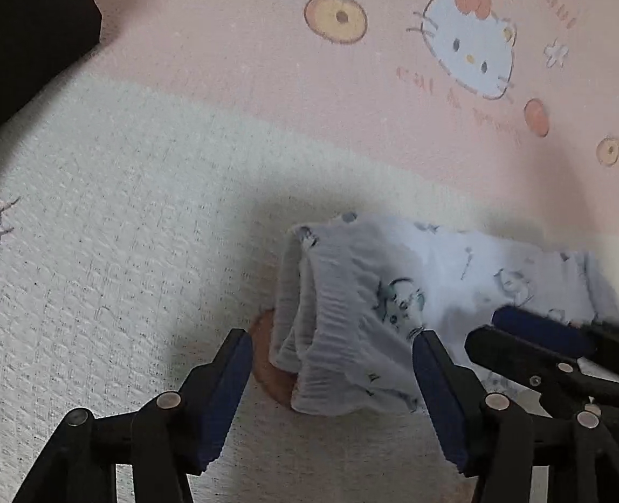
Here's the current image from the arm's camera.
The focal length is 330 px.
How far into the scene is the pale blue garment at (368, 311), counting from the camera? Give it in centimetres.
14 centimetres
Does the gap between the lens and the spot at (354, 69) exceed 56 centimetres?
No
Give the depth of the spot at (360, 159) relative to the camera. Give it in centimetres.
24 centimetres
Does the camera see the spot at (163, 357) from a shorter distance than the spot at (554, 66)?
Yes
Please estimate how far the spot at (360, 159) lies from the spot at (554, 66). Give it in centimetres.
43 centimetres
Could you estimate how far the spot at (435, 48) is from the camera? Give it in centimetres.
32 centimetres
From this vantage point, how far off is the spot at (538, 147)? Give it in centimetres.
39 centimetres
